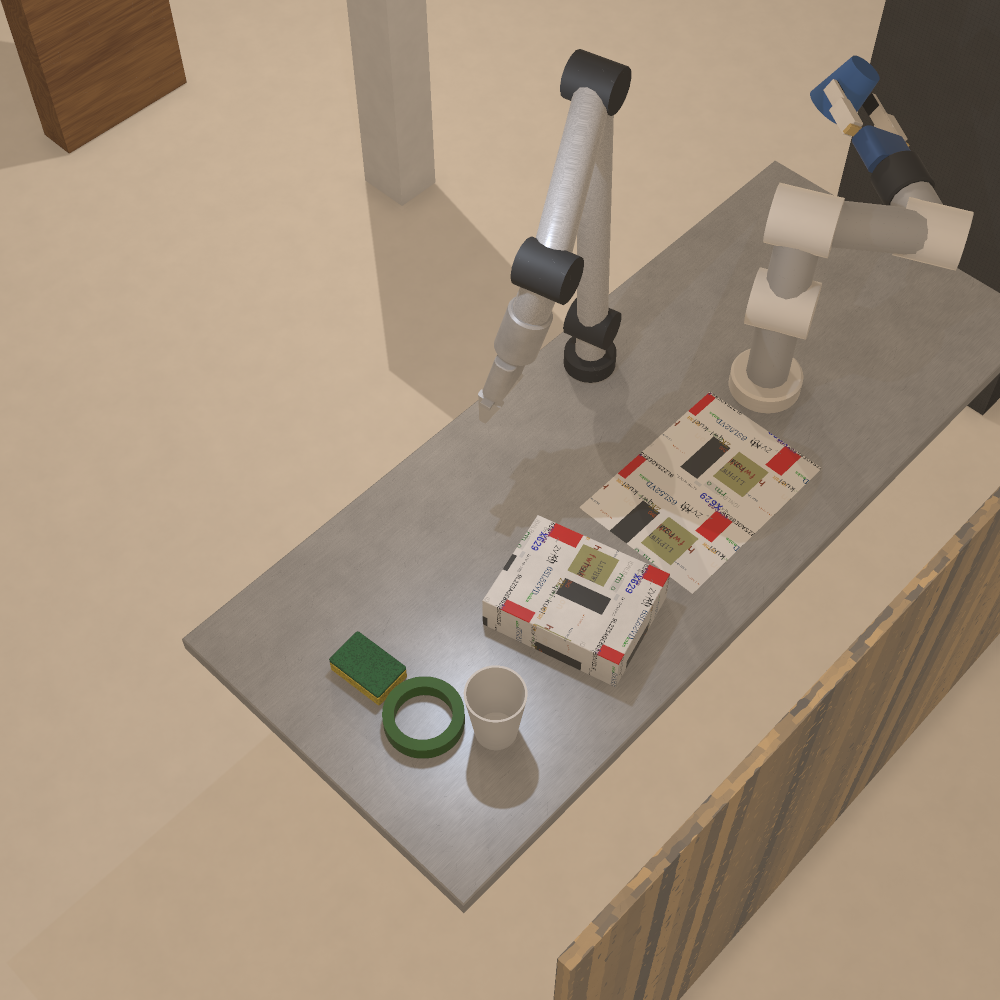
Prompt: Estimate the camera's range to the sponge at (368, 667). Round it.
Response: 6 feet

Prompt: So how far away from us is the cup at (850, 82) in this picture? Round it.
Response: 7 feet

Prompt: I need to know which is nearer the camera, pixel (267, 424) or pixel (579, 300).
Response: Pixel (579, 300)

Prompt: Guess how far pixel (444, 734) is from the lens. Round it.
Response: 6 feet

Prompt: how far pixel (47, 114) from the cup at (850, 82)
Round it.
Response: 7 feet

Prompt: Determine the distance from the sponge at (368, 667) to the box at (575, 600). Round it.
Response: 1 foot

